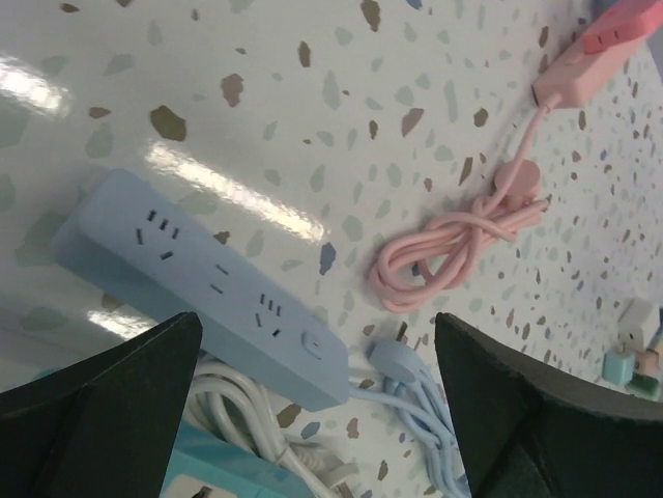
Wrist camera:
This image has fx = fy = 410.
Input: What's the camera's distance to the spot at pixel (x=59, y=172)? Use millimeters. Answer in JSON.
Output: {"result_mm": 177}
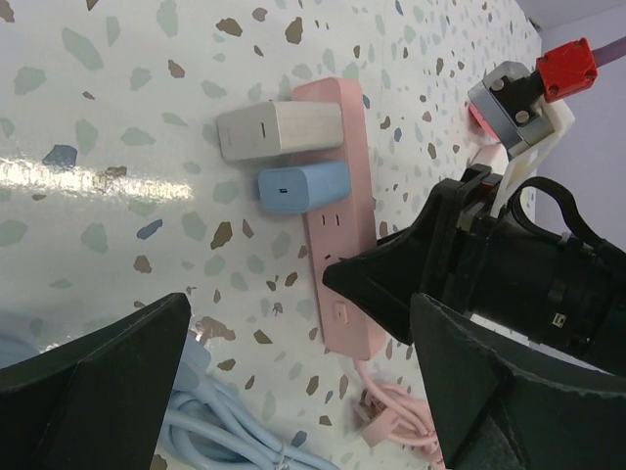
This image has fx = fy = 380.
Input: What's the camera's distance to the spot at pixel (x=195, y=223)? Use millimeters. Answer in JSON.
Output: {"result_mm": 230}
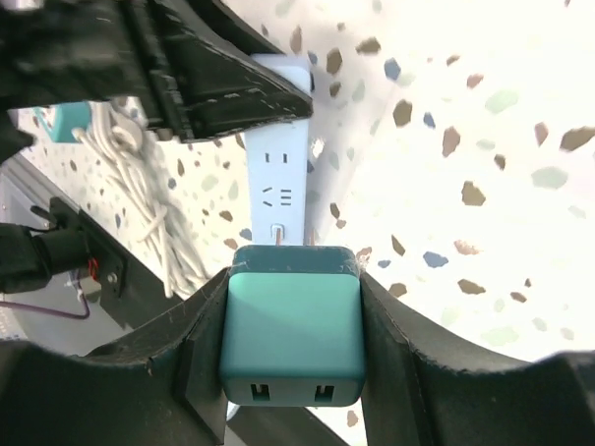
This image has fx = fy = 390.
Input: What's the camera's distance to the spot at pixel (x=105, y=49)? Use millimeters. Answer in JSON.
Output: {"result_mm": 219}
